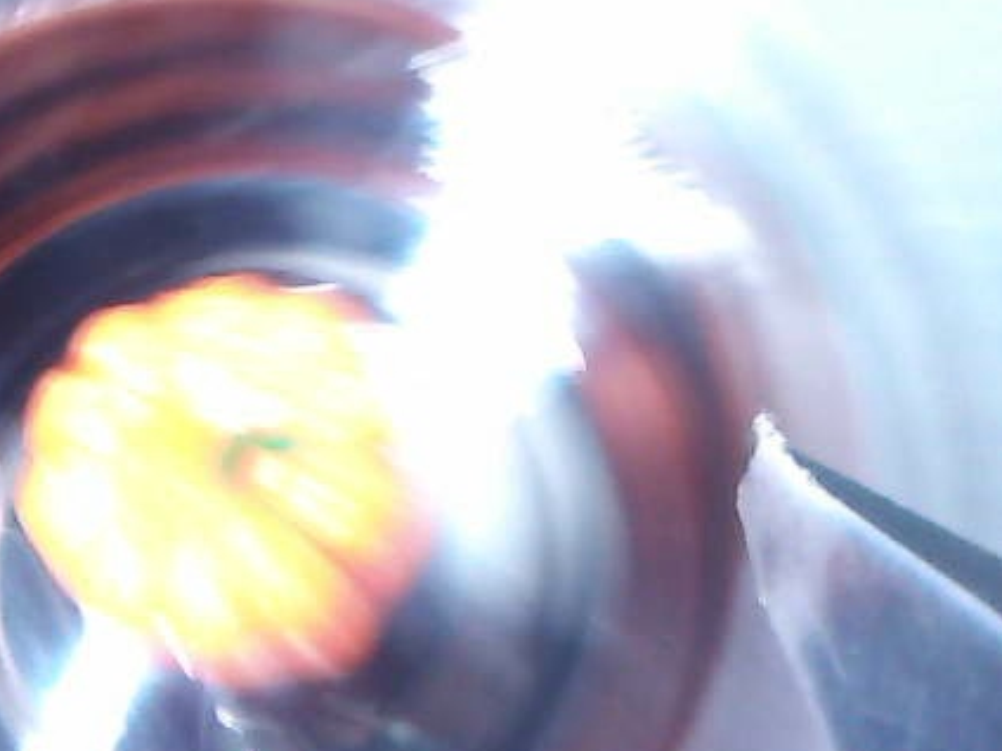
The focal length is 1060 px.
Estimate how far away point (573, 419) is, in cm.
26.9
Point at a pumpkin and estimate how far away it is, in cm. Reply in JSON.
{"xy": [216, 499], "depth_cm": 21.0}
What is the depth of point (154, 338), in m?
0.222
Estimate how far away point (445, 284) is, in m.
0.278
